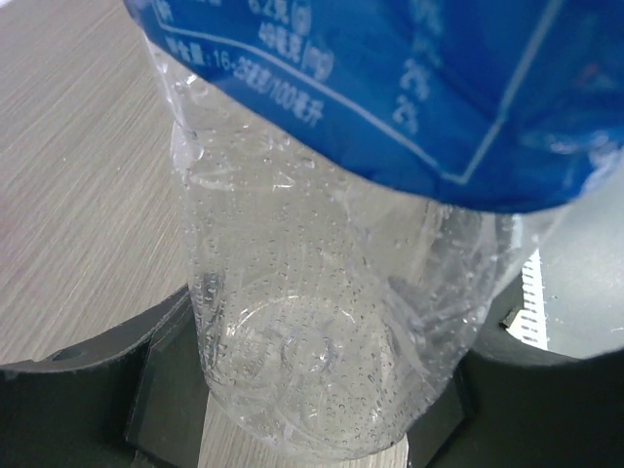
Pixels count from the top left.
Estimate depth: point (x=57, y=209).
[1] 0.678 m [2] 0.241 m [3] 0.405 m [4] 1.136 m
[3] 0.405 m
Judging by depth only, is point (x=30, y=138) nearer to the viewer than point (x=591, y=348)?
[1] No [2] Yes
[1] No
i need the depth for point (x=117, y=440)
[1] 0.121 m [2] 0.039 m [3] 0.069 m
[3] 0.069 m
